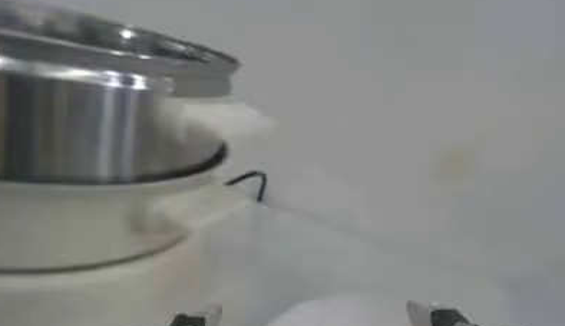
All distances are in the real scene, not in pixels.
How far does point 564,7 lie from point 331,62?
278mm

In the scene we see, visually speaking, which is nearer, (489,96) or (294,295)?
(294,295)

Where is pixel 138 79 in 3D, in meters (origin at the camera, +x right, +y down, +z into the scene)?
(-0.078, -0.044, 0.264)

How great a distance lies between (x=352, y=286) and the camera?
54.9cm

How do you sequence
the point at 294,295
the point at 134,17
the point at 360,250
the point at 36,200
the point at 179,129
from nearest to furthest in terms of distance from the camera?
the point at 36,200 → the point at 179,129 → the point at 294,295 → the point at 360,250 → the point at 134,17

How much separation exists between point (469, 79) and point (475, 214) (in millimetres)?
170

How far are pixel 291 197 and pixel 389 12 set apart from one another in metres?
0.28

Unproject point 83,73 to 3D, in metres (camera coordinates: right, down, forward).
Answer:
(-0.099, -0.044, 0.244)

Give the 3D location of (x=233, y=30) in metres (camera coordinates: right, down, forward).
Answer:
(-0.070, -0.185, 0.694)

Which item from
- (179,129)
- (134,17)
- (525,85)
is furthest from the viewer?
(134,17)

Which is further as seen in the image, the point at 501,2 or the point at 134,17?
the point at 134,17

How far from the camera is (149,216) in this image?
0.30 metres

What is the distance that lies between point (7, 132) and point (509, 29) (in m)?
0.54

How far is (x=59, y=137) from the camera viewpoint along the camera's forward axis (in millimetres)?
245

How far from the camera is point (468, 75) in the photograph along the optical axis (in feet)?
1.92

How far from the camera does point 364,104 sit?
24.82 inches

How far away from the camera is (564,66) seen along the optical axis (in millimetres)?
547

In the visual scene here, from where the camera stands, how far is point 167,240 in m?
0.32

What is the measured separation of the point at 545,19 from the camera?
1.801 feet

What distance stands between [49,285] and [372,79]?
0.47 meters

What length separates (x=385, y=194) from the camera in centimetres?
63.7

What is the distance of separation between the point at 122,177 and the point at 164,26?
507 millimetres

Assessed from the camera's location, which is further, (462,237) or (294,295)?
(462,237)
